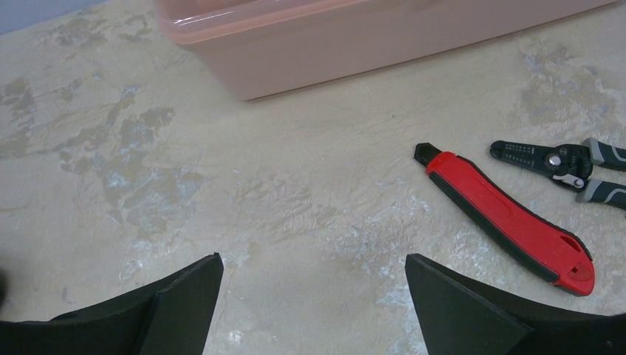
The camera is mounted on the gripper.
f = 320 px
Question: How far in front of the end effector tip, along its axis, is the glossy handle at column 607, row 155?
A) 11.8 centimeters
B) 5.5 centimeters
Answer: A

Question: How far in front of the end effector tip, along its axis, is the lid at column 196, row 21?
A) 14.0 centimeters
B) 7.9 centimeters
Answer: A

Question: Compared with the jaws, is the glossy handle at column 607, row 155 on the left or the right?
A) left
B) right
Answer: B

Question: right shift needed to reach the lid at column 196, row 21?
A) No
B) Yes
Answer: A

